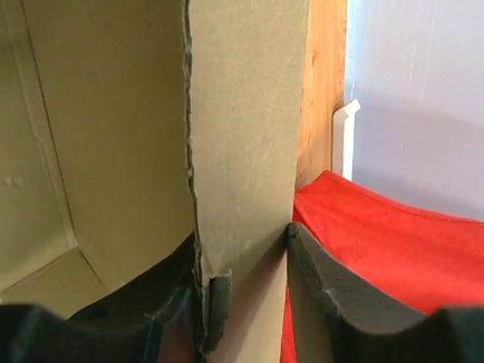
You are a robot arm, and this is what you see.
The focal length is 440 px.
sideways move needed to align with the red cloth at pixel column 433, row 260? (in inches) Right by 7.4in.
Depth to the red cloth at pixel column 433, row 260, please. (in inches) Approximately 17.3in.
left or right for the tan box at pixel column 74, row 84 Left.
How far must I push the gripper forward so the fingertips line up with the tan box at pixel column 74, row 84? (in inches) Approximately 3.1in.
